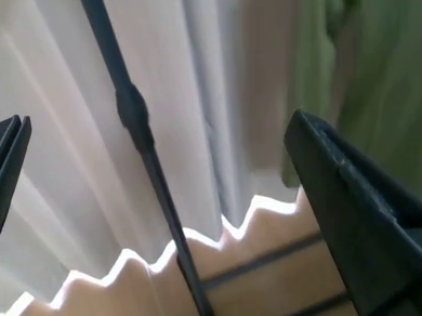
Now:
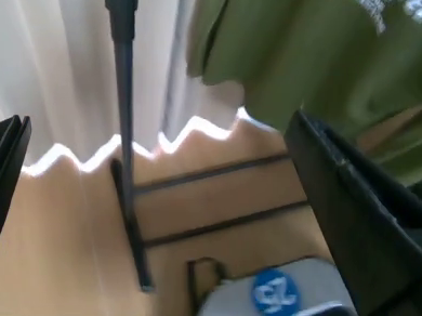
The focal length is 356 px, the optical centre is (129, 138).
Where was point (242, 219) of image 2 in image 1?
[335, 298]
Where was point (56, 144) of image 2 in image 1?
[123, 250]
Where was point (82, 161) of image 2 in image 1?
[151, 261]
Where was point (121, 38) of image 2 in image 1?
[143, 147]
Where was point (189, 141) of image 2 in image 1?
[255, 221]
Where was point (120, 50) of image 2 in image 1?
[146, 157]
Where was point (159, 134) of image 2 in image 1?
[222, 221]
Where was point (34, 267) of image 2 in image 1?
out of view
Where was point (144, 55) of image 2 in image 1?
[182, 150]
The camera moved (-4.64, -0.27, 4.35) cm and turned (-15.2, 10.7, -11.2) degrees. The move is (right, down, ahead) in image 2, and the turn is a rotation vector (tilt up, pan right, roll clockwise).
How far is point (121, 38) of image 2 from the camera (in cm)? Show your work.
Same point in image 1: (143, 147)
Lens distortion: small
Corrected for the turn = (143, 147) rotated by (15.2, -10.7, 11.2) degrees = (83, 47)
Shift in x = 83 - 121 = -38 px
Pixels from centre = 83 - 129 = -46 px
Depth = (focal length * move right - pixels from centre * move ahead) / shift = (356 * (-4.64) - (-46) * 4.35) / (-38) = (-1651.84 - (-200.1)) / (-38) = -1451.74 / (-38) = 38.2 cm
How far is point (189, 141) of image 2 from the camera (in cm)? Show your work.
Same point in image 1: (255, 221)
Lens distortion: small
Corrected for the turn = (255, 221) rotated by (15.2, -10.7, 11.2) degrees = (173, 139)
Shift in x = 173 - 189 = -16 px
Pixels from centre = 173 - 129 = 44 px
Depth = (focal length * move right - pixels from centre * move ahead) / shift = (356 * (-4.64) - 44 * 4.35) / (-16) = (-1651.84 - 191.4) / (-16) = -1843.24 / (-16) = 115.2 cm
